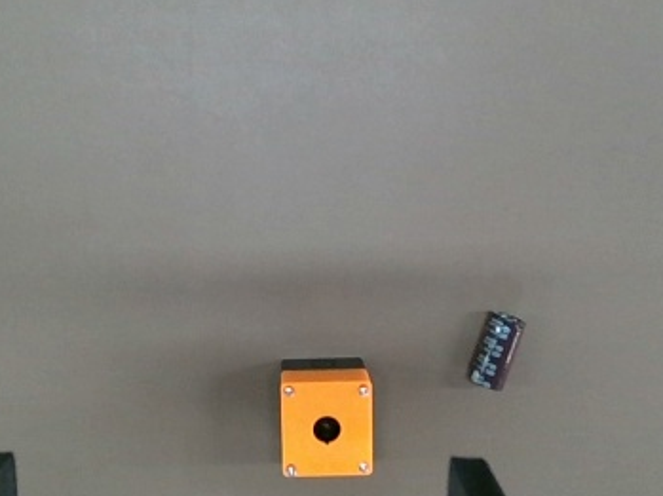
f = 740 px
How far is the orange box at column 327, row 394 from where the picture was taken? 22.9 in
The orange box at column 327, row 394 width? 2.8 in
